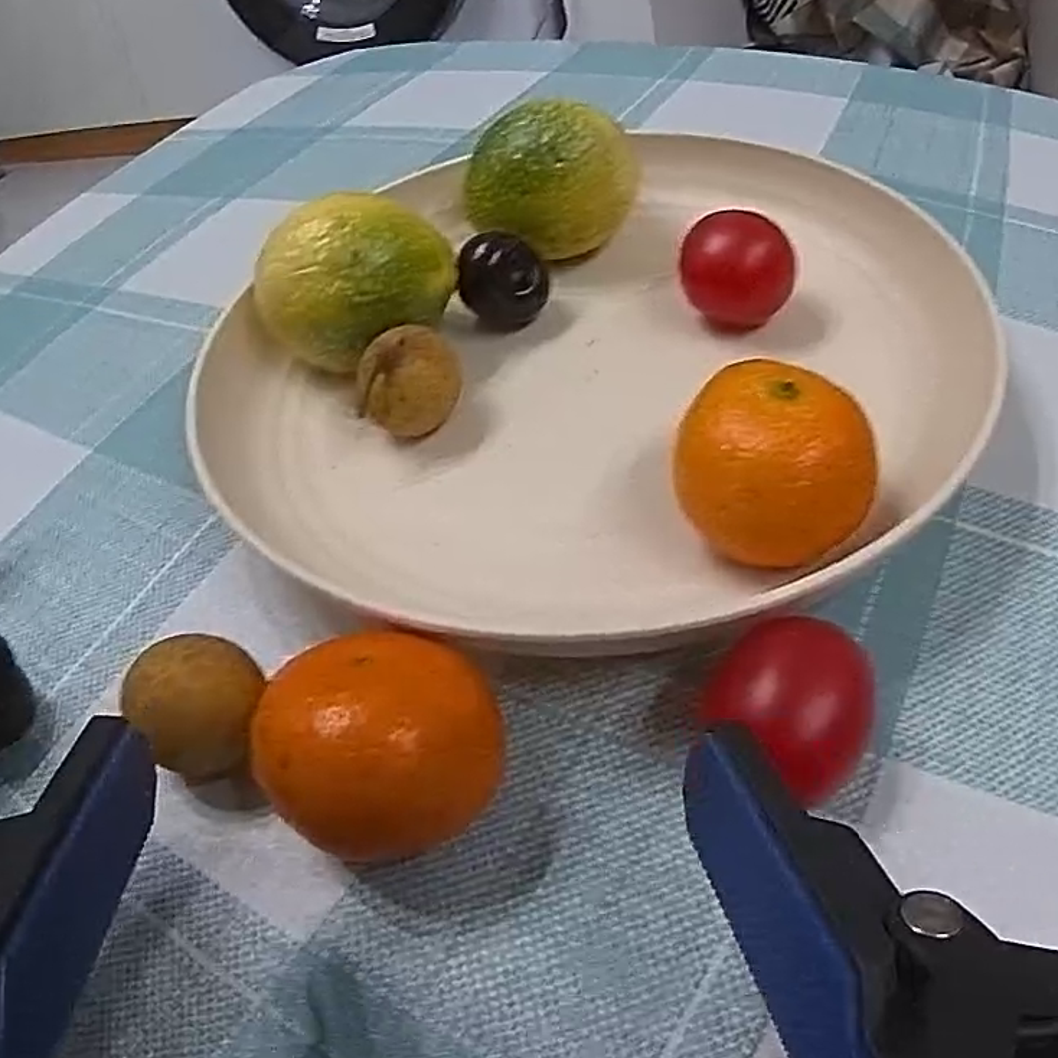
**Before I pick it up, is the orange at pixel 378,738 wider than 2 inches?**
nope

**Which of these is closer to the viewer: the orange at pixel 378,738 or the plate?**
the orange

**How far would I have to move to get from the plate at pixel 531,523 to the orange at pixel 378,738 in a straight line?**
2.8 inches

